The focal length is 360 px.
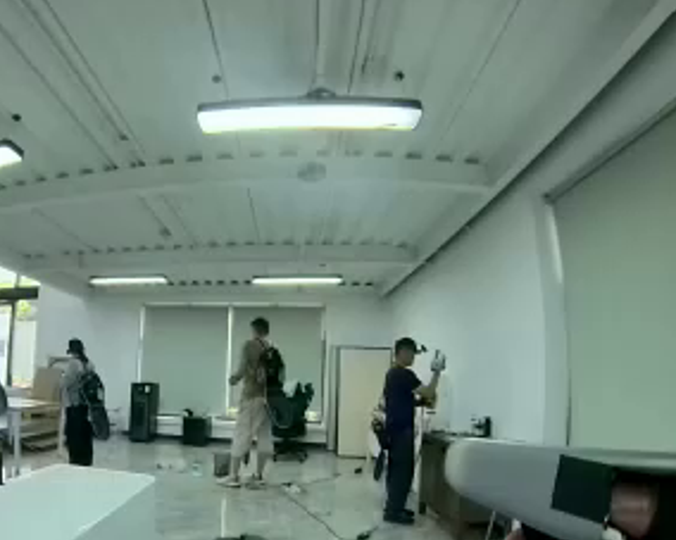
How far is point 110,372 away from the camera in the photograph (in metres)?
4.746

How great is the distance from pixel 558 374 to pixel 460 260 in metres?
1.818

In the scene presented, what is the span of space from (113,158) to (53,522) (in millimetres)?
2660

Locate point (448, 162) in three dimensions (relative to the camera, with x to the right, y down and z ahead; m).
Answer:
(0.921, -0.893, 3.116)

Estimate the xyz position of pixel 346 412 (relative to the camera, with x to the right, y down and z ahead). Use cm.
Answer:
(20.3, 226.7, 555.7)

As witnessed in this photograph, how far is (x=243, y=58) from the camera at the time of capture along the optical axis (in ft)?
6.437

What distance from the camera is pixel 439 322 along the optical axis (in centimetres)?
449.2

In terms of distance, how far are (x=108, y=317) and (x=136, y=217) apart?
2378 mm

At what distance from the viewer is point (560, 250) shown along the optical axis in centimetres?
285.7

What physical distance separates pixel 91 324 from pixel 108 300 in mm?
488

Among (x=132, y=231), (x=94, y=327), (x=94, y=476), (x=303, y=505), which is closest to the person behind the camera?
(x=94, y=476)

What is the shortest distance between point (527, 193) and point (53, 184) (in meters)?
4.000

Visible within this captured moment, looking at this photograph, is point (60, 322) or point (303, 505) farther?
point (60, 322)

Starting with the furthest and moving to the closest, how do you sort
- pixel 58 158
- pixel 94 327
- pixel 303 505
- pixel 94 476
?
pixel 94 327
pixel 303 505
pixel 58 158
pixel 94 476

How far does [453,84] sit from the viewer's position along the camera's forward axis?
2.289 meters

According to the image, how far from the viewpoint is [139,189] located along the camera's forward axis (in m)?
2.685

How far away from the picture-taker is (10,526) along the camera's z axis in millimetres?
736

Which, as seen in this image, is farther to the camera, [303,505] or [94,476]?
[303,505]

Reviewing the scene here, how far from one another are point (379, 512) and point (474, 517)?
0.923 metres

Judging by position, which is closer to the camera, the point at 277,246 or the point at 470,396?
the point at 470,396

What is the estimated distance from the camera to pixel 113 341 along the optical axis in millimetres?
4865

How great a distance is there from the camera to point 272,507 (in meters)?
2.760

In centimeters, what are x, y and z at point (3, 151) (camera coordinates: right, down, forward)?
(-199.8, -90.5, 168.4)
